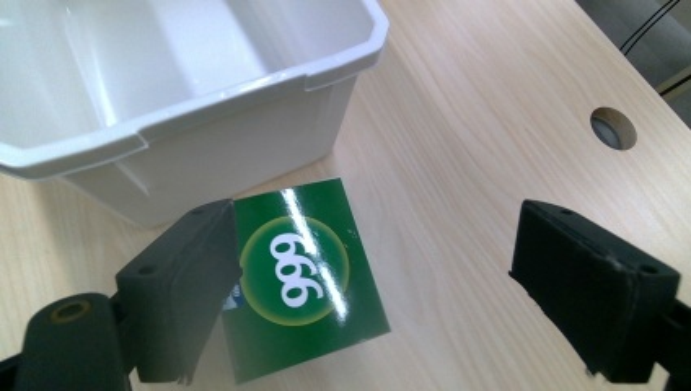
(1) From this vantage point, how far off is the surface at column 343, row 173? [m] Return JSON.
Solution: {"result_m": 0.276}
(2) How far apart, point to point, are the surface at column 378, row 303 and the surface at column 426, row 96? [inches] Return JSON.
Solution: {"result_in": 8.0}
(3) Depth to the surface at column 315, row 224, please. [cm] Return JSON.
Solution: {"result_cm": 18.2}
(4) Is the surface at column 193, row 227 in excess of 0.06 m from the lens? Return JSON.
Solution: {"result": true}
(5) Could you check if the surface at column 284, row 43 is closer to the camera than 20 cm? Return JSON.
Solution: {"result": false}
